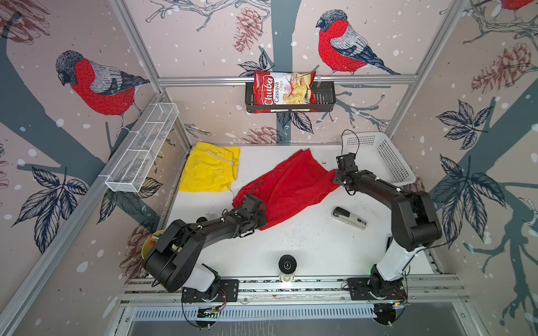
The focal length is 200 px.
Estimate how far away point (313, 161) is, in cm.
115.9
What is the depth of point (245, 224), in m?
0.679
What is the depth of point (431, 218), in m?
0.498
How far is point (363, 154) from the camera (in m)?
1.200
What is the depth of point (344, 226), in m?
0.909
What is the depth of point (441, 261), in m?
0.851
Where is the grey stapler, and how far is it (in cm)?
(338, 213), 90.2 cm
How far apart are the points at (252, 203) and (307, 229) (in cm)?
32.4
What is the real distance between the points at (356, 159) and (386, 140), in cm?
18.6
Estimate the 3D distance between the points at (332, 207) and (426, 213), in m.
0.484
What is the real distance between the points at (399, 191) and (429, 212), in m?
0.081
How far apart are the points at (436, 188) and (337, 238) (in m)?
0.469
